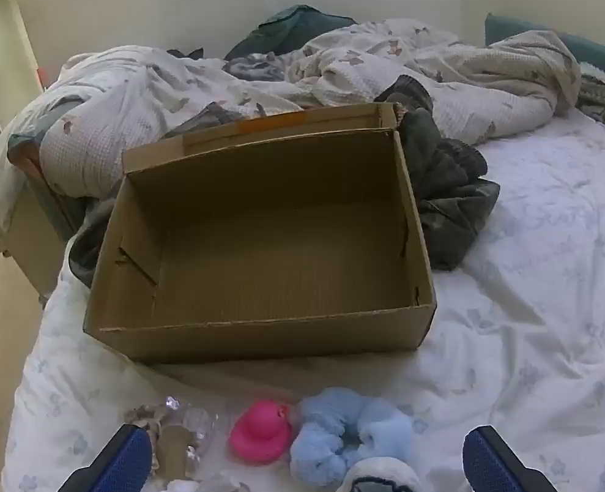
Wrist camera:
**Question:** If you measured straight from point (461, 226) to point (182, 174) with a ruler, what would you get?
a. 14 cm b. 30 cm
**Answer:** b

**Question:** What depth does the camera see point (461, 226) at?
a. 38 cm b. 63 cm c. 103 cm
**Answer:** a

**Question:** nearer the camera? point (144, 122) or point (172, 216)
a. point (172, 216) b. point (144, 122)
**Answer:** a

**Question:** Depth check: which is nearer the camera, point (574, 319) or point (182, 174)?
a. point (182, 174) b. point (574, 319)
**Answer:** b

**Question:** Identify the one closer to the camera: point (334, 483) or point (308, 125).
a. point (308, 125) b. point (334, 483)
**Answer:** b

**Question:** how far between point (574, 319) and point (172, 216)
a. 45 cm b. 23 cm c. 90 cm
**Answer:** a

